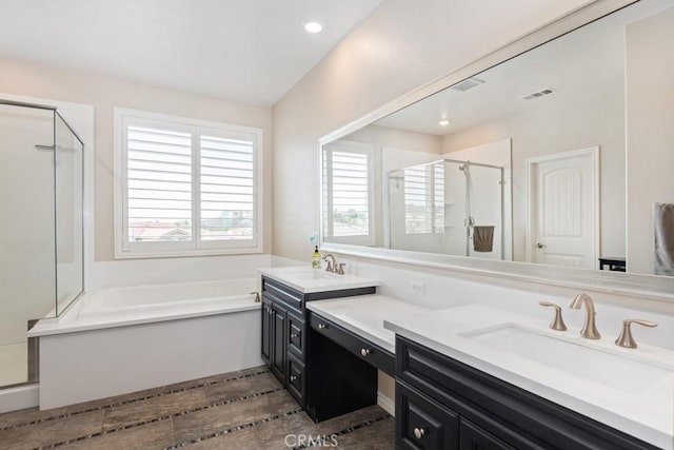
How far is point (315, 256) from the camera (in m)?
3.057
